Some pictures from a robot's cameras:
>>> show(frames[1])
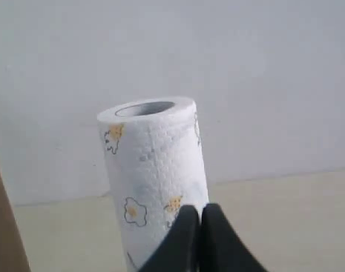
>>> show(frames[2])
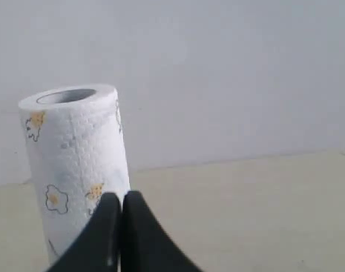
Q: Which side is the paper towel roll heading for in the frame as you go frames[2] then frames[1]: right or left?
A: right
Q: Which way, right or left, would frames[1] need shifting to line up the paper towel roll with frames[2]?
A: left
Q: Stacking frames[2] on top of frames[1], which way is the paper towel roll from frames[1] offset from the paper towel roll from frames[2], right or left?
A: right
